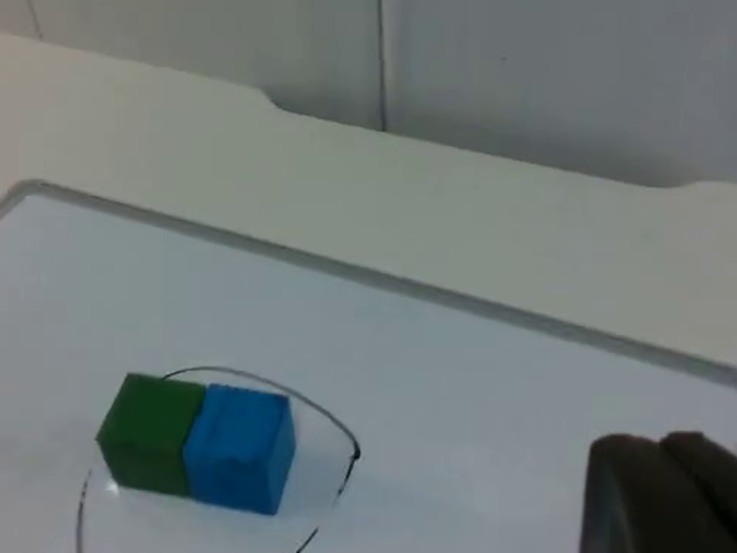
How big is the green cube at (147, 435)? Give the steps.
Actual size ≈ 6.4 cm
Endpoints: (139, 487), (157, 378)
Size in the image = √((157 − 139)² + (487 − 378)²) = 110 px
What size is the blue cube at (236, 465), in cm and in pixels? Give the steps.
Actual size ≈ 6.7 cm
Endpoints: (229, 507), (249, 391)
Size in the image = √((249 − 229)² + (507 − 391)²) = 118 px
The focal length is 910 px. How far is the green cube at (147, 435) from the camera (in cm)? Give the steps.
Distance from the camera = focal length × actual size ÷ size in the image = 910 × 6.4 ÷ 110 = 52.9 cm
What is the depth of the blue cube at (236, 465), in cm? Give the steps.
Distance from the camera = focal length × actual size ÷ size in the image = 910 × 6.7 ÷ 118 = 51.7 cm
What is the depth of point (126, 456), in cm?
51.1
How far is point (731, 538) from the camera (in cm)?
9.2
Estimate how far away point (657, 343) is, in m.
0.612
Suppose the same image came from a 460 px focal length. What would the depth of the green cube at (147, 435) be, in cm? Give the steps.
Distance from the camera = focal length × actual size ÷ size in the image = 460 × 6.4 ÷ 110 = 26.8 cm
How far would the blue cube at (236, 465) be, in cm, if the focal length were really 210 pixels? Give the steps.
Distance from the camera = focal length × actual size ÷ size in the image = 210 × 6.7 ÷ 118 = 11.9 cm
